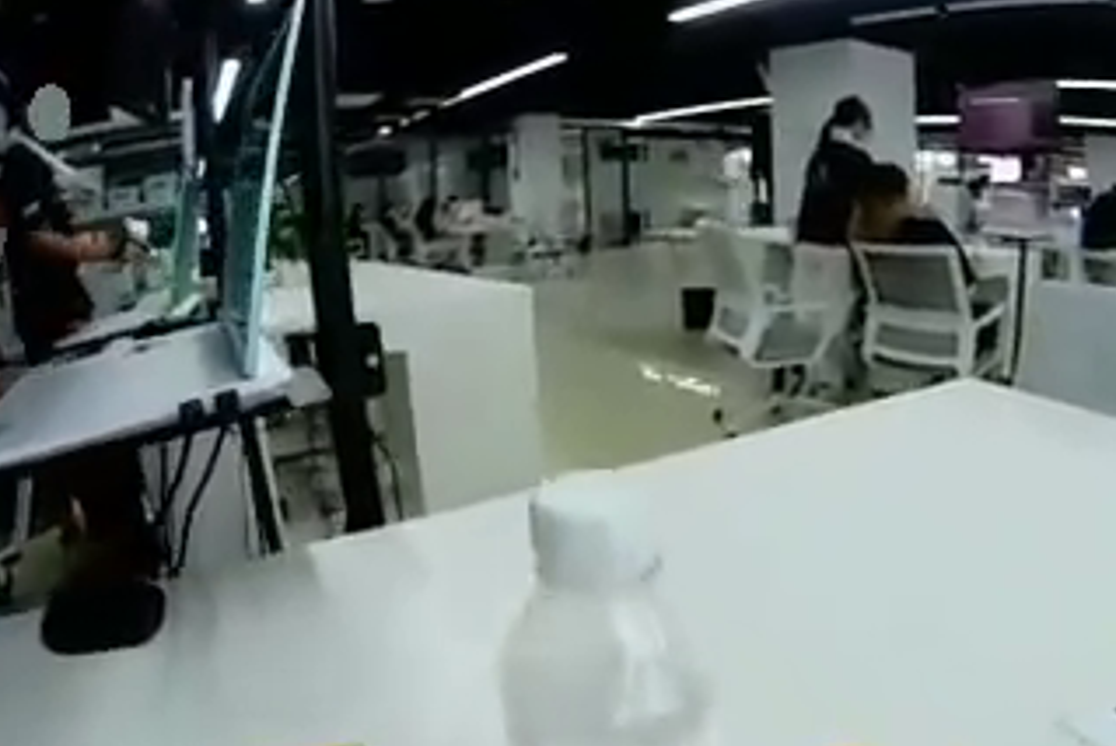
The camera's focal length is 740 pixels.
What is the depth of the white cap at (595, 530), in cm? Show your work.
Actual span: about 2.8 cm
Edges: (532, 541), (646, 522)
Apparent span = sqrt((646 - 532)^2 + (541 - 522)^2) = 116 px
Depth = focal length * actual span / apparent span = 740 * 2.8 / 116 = 17.9 cm
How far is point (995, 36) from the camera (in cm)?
439.4
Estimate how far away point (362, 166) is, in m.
4.90
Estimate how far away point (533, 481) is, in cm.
223.7
